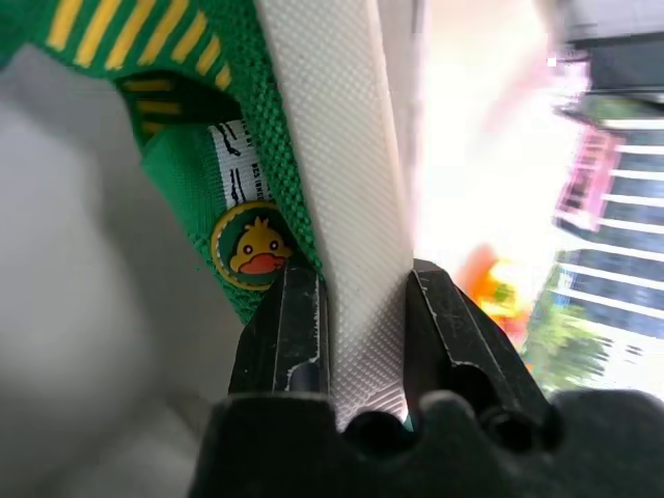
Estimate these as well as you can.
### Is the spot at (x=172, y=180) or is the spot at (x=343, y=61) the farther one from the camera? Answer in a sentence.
Of the spot at (x=172, y=180) and the spot at (x=343, y=61), the camera is farther from the spot at (x=172, y=180).

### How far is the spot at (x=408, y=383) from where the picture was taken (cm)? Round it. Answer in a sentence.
In this image, the depth of the spot at (x=408, y=383) is roughly 8 cm.

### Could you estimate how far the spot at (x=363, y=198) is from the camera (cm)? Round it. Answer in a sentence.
The distance from the camera to the spot at (x=363, y=198) is 8 cm.

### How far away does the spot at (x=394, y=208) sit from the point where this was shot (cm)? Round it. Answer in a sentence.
In camera coordinates, the spot at (x=394, y=208) has a depth of 8 cm.

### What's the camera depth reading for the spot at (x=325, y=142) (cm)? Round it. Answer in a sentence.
The distance between the lens and the spot at (x=325, y=142) is 7 cm.

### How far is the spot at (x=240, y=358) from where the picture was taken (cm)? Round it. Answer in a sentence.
The spot at (x=240, y=358) lies at roughly 6 cm from the camera.

